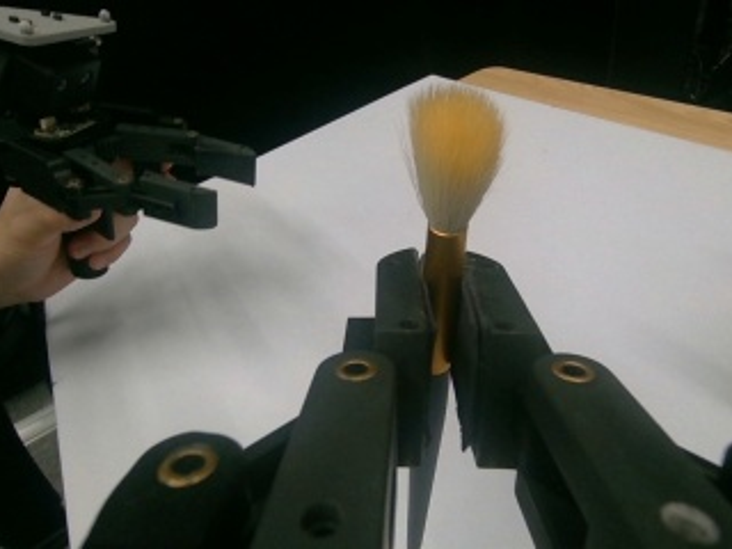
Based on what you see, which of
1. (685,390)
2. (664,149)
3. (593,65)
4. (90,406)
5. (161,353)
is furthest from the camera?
(593,65)

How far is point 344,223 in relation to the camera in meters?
0.415

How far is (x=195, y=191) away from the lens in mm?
261

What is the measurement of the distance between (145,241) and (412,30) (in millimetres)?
1001

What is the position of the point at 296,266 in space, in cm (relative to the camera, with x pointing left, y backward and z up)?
(5.2, -38.4, 0.6)

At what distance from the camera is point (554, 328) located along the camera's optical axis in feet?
0.908

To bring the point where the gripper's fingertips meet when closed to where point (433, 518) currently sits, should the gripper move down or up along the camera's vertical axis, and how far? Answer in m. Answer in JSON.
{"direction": "down", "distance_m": 0.098}

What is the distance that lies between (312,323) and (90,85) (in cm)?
19.2

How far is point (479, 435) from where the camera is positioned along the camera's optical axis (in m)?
0.081

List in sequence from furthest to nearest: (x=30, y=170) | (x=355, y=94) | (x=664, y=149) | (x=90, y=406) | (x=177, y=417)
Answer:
(x=355, y=94) → (x=664, y=149) → (x=90, y=406) → (x=177, y=417) → (x=30, y=170)

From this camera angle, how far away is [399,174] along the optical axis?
0.455 meters

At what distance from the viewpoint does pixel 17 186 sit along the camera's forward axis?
0.279 m

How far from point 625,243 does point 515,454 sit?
28.1 cm

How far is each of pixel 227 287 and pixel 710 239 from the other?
0.333m

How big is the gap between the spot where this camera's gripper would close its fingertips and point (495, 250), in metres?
0.242

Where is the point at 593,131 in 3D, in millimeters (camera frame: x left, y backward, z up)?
(-205, -434, 128)

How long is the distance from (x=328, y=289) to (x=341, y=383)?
285 mm

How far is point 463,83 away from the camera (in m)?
0.644

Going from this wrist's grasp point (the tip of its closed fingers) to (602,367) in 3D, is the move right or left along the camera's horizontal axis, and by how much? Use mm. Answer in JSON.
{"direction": "right", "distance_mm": 19}

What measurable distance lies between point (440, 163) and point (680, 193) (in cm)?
33.3

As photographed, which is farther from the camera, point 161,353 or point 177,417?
point 161,353

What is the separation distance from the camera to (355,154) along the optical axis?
0.509 m

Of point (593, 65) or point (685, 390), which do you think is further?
point (593, 65)

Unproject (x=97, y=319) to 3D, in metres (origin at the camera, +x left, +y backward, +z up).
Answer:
(0.206, -0.391, -0.034)

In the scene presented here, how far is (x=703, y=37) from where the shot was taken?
1.494 m

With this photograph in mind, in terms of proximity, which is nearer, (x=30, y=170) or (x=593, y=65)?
(x=30, y=170)

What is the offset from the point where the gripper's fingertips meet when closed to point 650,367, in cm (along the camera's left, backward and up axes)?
(-12.9, -13.1, -3.8)
